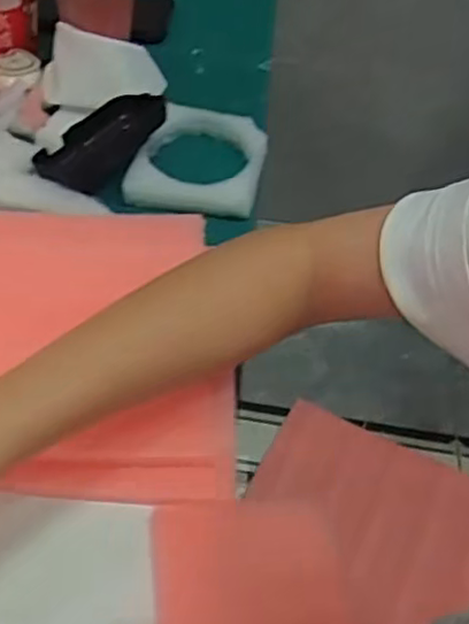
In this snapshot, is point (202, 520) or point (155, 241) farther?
point (155, 241)

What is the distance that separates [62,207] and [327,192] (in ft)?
3.051

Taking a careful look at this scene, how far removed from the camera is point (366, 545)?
1.079 metres

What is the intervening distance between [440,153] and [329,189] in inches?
7.93

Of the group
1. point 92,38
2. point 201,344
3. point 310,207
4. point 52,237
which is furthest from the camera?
point 310,207

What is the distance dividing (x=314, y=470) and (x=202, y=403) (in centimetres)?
83.4

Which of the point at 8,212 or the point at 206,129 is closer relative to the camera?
the point at 8,212

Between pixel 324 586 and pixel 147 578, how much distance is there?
0.279 feet

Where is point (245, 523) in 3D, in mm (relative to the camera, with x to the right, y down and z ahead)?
(5, 105, 386)

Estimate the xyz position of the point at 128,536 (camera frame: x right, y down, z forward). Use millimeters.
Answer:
(-53, 110, 376)

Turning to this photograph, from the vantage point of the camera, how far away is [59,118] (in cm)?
55.9

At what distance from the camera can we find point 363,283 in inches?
14.01

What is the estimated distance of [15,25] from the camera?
585 millimetres

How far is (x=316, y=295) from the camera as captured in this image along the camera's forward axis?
1.171 ft

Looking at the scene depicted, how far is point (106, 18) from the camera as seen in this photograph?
23.63 inches

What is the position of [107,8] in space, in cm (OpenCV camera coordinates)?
(-10.4, -24.9, 58.9)

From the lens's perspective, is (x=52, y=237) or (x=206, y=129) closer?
(x=52, y=237)

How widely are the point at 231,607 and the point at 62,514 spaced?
0.094 metres

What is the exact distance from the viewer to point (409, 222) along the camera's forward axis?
329mm

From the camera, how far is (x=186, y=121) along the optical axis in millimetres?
575

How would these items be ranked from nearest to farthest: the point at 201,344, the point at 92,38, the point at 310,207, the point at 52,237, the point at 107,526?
1. the point at 201,344
2. the point at 107,526
3. the point at 52,237
4. the point at 92,38
5. the point at 310,207

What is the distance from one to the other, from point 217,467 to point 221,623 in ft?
0.246

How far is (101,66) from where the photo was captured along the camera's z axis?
55.1 cm
